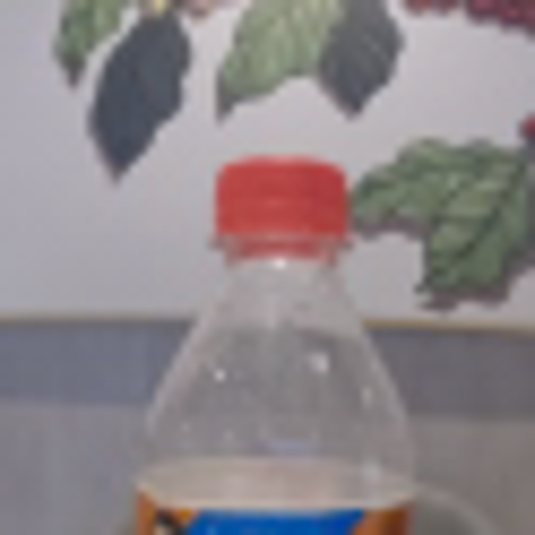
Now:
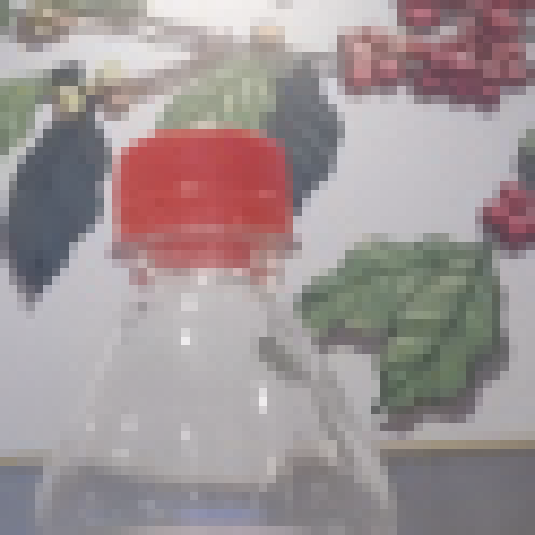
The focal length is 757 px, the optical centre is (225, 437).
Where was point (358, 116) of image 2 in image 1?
[416, 30]
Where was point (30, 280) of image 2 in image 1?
[116, 158]
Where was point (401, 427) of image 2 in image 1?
[443, 306]
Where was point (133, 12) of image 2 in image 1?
out of view
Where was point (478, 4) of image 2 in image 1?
out of view
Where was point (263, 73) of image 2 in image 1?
out of view
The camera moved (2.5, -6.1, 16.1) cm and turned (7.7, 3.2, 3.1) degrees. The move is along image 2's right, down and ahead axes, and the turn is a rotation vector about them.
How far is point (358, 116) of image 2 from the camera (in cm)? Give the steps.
Same point in image 1: (416, 30)
Lens distortion: too large to triangulate
Estimated depth ~ 121.9 cm
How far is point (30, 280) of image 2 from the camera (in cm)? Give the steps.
Same point in image 1: (116, 158)
Lens distortion: too large to triangulate
Estimated depth ~ 126.3 cm
